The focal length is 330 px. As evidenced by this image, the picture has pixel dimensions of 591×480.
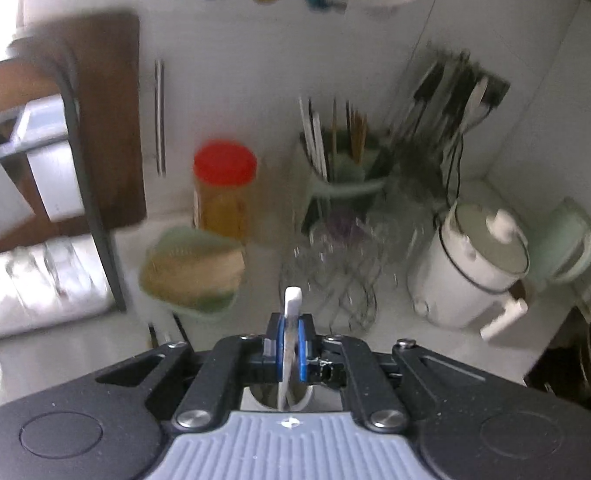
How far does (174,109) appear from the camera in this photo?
406 mm

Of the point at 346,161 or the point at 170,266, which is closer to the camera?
the point at 170,266

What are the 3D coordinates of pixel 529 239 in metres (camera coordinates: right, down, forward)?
(0.603, -0.004, 0.687)

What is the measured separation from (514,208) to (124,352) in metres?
1.167

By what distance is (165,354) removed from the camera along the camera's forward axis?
85mm

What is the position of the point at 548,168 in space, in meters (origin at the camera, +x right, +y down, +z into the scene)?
(0.807, -0.231, 0.797)

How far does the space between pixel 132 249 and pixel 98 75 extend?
29.5 cm

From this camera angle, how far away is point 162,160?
40.0 cm

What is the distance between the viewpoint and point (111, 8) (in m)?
0.259

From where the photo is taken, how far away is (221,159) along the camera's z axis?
0.445 metres

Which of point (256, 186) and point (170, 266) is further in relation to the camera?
point (256, 186)

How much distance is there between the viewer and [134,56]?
0.303 meters

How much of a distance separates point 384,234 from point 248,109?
278 millimetres

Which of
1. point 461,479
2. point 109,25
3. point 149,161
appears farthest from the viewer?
point 149,161

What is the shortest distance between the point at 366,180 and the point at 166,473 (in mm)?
547

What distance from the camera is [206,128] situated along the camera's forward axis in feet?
1.499

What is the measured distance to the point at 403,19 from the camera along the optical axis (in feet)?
1.432
